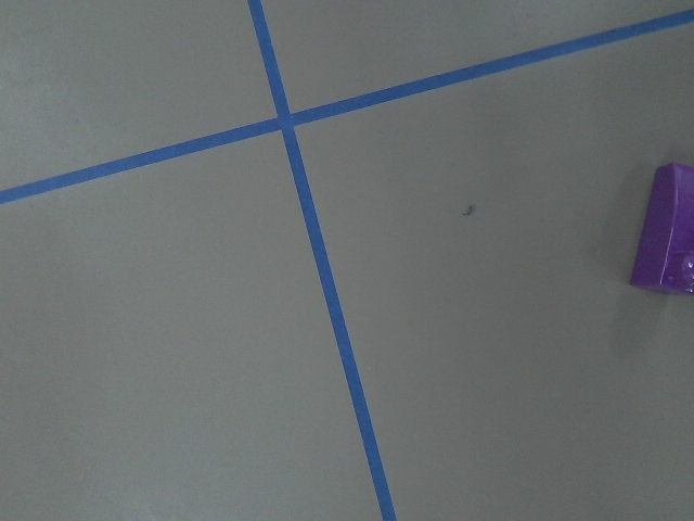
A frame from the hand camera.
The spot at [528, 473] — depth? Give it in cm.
approximately 38.5 cm

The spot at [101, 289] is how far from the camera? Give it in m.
approximately 0.393 m

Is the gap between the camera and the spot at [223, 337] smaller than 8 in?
no

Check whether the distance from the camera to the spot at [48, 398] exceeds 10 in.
yes

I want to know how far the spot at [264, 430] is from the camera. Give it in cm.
approximately 38.8 cm

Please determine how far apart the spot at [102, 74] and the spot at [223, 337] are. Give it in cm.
approximately 22.8 cm

